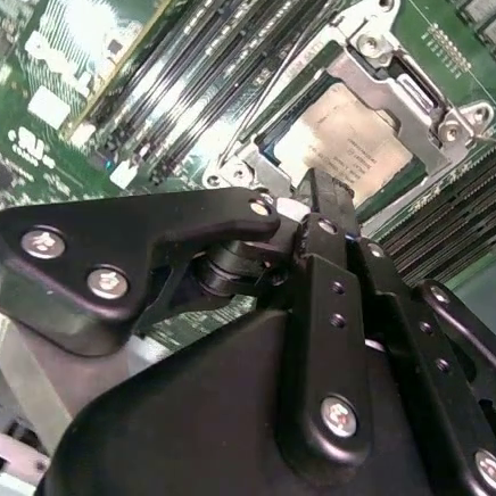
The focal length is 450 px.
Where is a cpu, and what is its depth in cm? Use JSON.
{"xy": [348, 142], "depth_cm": 17.4}
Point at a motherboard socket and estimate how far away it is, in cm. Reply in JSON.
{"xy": [389, 60], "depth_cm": 16.3}
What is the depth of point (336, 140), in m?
0.174
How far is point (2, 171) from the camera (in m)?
0.193
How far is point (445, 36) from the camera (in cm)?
16.1
